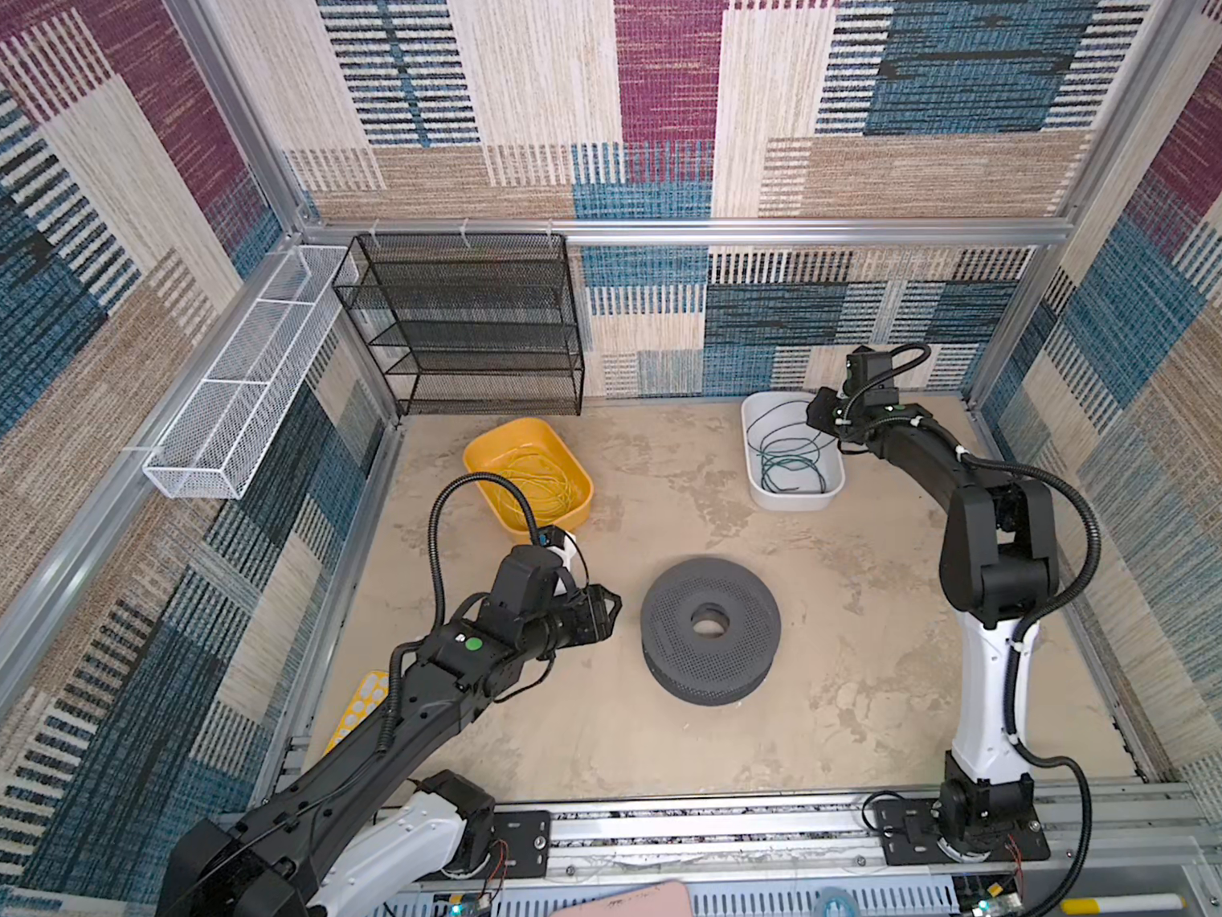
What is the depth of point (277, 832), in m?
0.416
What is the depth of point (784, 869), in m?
0.727
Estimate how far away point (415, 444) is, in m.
1.183
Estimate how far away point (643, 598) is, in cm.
88.6
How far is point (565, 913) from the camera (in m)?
0.698
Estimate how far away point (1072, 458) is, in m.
1.001
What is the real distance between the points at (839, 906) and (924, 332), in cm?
94.8
